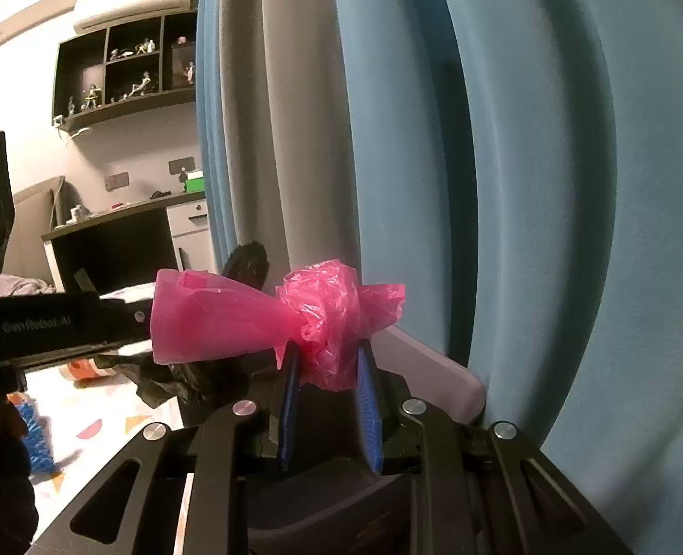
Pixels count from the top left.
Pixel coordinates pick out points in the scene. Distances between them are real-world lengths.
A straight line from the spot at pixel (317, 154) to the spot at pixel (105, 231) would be one thousand five hundred fifty-five millimetres long.
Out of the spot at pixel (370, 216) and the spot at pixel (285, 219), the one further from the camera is the spot at pixel (285, 219).
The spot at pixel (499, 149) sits one hundred sixty millimetres from the camera.
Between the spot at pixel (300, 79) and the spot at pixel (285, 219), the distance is one hundred ninety-six millimetres.
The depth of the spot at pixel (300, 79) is three hundred fifteen millimetres.
